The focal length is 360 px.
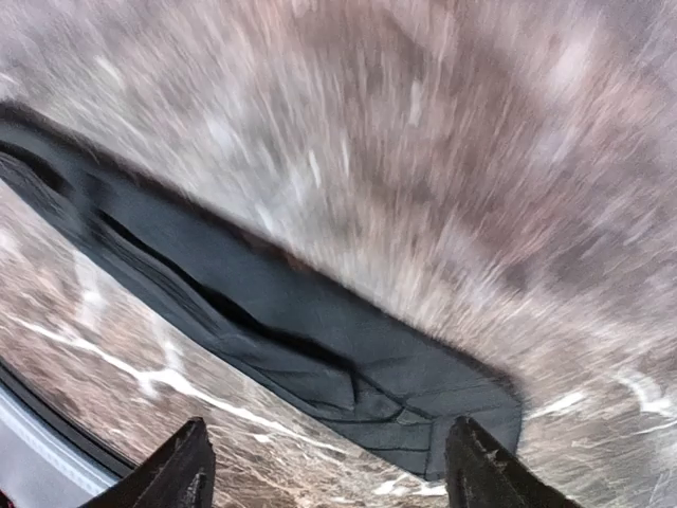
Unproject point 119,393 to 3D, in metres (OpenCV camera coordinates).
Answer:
(-0.134, 0.088, 0.194)

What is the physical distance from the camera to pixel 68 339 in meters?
0.189

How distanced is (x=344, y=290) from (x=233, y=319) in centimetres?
5.2

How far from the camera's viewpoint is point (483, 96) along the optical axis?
11.1 cm

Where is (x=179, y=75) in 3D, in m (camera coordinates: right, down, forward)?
(-0.061, -0.073, 0.128)

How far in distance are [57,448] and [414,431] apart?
0.324 m

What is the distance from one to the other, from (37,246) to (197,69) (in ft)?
0.491

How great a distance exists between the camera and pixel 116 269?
0.162 metres

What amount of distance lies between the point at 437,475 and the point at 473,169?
0.157 meters

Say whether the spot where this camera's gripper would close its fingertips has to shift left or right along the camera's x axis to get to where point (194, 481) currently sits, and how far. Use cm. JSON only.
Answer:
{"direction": "left", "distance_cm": 3.6}

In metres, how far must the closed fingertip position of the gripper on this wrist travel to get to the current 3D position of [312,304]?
0.062

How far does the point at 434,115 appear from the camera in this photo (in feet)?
0.383

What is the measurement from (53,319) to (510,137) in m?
0.269

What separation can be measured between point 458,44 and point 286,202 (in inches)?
3.42

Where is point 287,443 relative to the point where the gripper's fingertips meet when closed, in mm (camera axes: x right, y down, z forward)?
(-23, 50, 83)

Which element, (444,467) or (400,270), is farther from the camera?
(444,467)

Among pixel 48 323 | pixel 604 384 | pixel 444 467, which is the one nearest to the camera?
pixel 604 384

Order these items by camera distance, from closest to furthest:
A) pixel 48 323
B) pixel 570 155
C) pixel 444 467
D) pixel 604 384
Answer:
pixel 570 155 → pixel 604 384 → pixel 444 467 → pixel 48 323

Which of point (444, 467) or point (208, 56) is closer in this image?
point (208, 56)

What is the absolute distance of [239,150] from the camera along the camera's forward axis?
0.133 metres

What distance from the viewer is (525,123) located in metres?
0.111

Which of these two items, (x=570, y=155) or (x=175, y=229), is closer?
(x=570, y=155)

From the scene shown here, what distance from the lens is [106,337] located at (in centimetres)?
18.0

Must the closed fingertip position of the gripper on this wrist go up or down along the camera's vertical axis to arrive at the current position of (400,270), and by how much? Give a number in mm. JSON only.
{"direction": "up", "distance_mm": 46}

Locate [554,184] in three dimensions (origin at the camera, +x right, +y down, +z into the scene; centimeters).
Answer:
(8.4, -2.6, 11.5)

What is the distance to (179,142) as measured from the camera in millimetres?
137

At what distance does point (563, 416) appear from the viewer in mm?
143
